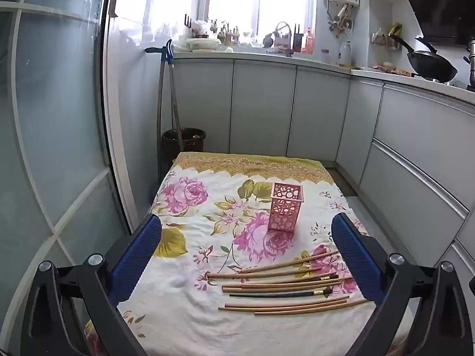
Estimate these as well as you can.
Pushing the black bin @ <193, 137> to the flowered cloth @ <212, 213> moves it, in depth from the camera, closer
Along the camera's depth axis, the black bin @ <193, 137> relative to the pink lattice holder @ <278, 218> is farther.
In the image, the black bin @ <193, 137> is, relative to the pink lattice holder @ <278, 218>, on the left.
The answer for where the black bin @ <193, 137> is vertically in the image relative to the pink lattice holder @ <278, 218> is up.
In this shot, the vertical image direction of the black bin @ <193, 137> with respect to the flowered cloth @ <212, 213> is up.
